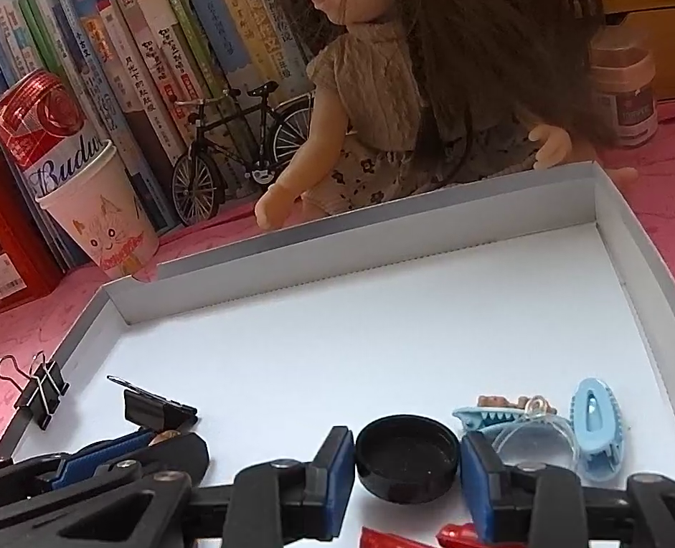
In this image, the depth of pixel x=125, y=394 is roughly 23.3 centimetres.
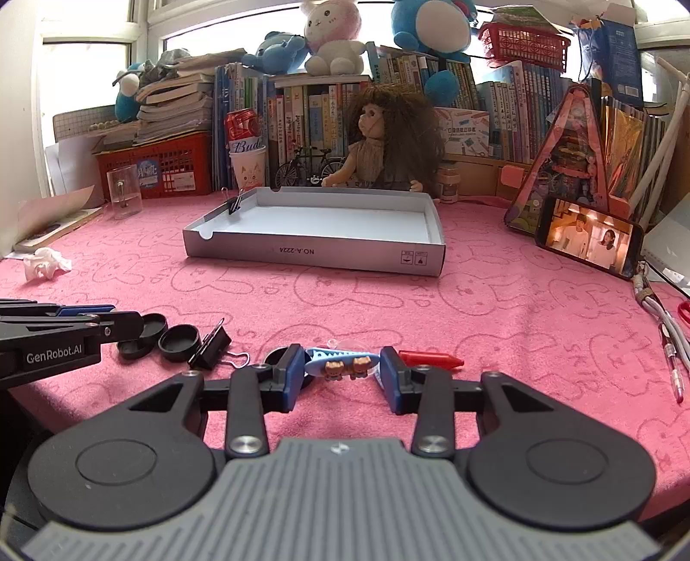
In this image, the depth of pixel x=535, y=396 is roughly 7.0 centimetres.
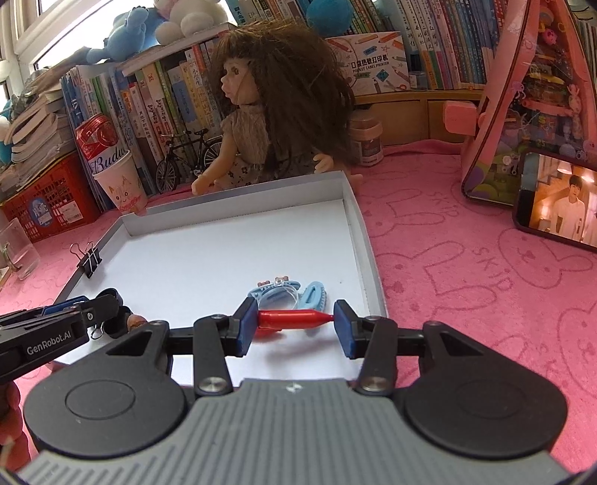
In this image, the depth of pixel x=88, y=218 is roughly 44.8 centimetres.
